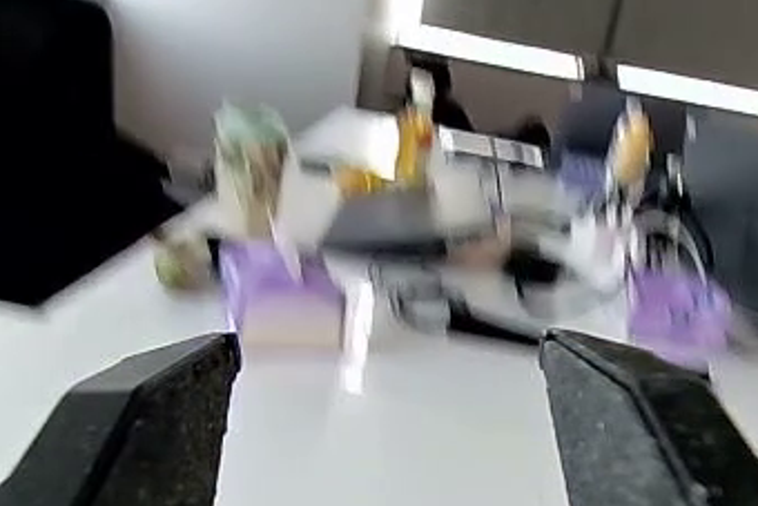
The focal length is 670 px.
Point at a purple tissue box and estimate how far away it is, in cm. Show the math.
Position in the image: (277, 308)
Edges: (225, 293), (345, 296)
Size in the image = sqrt((345 - 225)**2 + (296 - 293)**2) = 120 px
Actual size ~ 10.5 cm
Distance = focal length * actual size / size in the image = 670 * 10.5 / 120 = 58.6 cm
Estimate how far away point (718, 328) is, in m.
0.78
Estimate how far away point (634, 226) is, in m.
0.91
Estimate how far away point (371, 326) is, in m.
0.68
